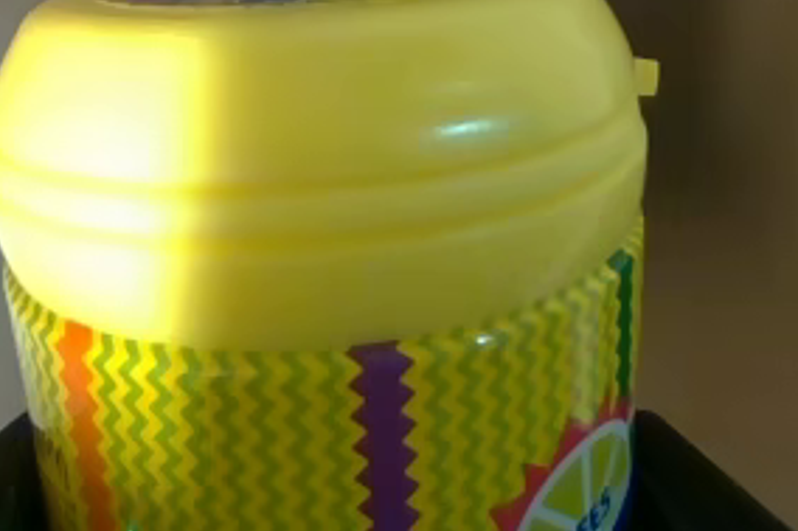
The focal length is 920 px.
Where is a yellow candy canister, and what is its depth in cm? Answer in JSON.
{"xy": [313, 161], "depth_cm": 6.1}
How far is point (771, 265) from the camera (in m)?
0.185
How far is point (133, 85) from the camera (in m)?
0.064
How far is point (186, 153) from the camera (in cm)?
6.2
